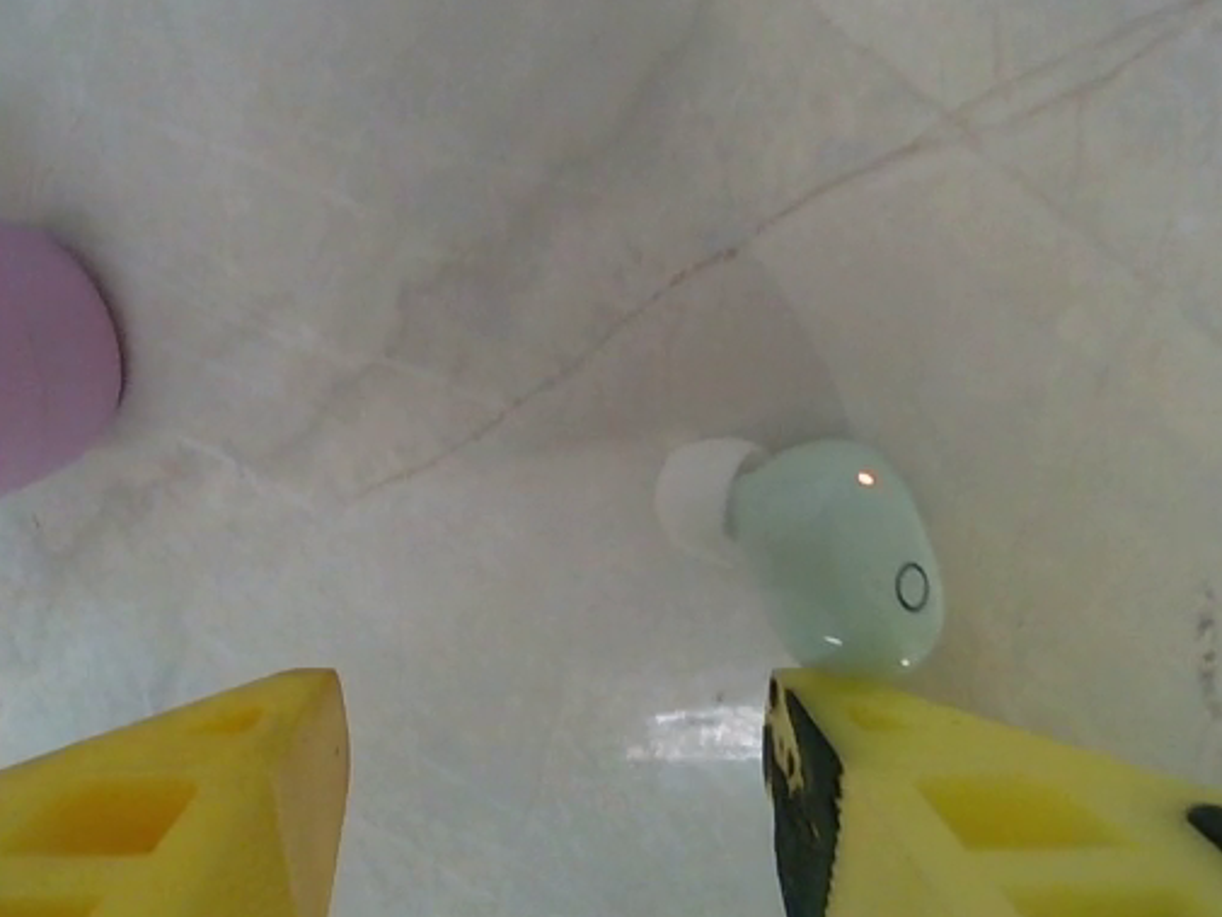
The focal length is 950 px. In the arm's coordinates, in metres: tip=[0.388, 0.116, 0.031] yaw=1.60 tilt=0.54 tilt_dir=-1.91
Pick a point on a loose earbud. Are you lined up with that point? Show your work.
Loose earbud: at (821, 557)
Where the gripper would land: (631, 629)
Gap right in the image ≈ 0.021 m
Gap up in the image ≈ 0.016 m
Image right, in the arm's axes = (cos(yaw), sin(yaw)) = (cos(1.60), sin(1.60)) = (-0.029, 1.000)
Image up, in the arm's axes = (-sin(yaw), cos(yaw)) = (-1.000, -0.029)
Move = gap right × image right + gap up × image up = 0.021 × (-0.029, 1.000) + 0.016 × (-1.000, -0.029) = (-0.017, 0.021) m
Goal = tip + move = (0.388, 0.116) + (-0.017, 0.021) = (0.371, 0.137) m
Distance to move = √((-0.017)² + 0.021²) = 0.027 m
Lined up (within 0.02 m)? 0.027 ≥ 0.02, so no
